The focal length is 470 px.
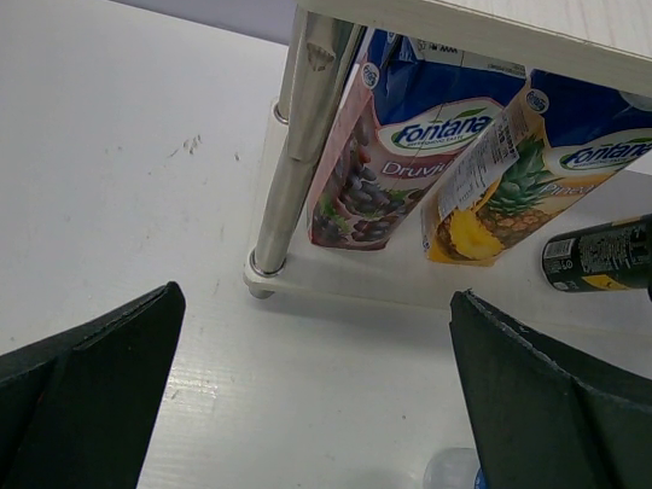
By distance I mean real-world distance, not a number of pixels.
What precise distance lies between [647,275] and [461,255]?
140 mm

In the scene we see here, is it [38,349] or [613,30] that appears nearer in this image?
[38,349]

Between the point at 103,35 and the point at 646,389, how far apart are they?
2.020ft

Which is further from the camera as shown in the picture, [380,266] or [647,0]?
[380,266]

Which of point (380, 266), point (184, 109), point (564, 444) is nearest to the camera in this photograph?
point (564, 444)

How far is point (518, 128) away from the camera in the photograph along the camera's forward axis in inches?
11.74

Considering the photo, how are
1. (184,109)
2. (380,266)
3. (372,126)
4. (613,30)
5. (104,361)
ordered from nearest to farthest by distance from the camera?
(104,361)
(613,30)
(372,126)
(380,266)
(184,109)

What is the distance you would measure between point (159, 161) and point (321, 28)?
361mm

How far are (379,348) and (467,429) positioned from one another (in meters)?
0.112

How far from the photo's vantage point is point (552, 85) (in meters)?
0.267

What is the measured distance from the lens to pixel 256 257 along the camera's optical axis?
0.385 m

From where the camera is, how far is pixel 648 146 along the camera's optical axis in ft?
0.872

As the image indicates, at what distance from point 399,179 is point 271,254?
0.121 metres

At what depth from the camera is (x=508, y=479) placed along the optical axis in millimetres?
99

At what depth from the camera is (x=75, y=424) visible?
0.296 feet

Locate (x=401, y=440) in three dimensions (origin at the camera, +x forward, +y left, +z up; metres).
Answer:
(0.427, -0.069, -0.178)

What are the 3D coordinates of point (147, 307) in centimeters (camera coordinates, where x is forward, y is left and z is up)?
(12.5, 4.7, -1.7)

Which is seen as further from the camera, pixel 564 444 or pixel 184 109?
pixel 184 109

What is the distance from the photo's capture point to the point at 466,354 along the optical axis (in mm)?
132

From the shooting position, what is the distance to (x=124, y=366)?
11.0 cm

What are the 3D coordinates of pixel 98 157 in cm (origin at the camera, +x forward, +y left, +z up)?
(47.7, 22.9, 8.8)

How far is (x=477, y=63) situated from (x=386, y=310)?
0.300 meters

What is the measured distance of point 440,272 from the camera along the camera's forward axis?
43.1cm
